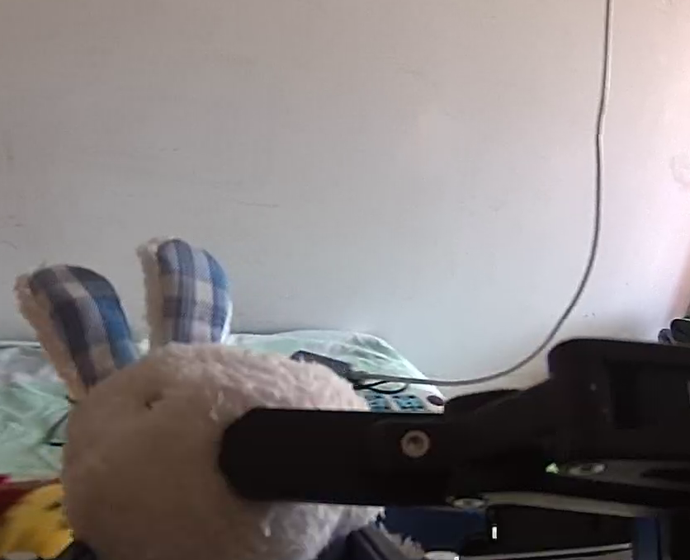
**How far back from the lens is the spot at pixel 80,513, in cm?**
Maybe 10.6 cm.

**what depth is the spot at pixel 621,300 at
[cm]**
About 116.0 cm from the camera.

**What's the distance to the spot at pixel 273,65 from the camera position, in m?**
Around 0.659 m.

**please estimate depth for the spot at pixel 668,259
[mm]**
About 1202 mm from the camera.

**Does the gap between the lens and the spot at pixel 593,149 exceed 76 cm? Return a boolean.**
true

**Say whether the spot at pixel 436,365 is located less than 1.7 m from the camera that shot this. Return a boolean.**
true

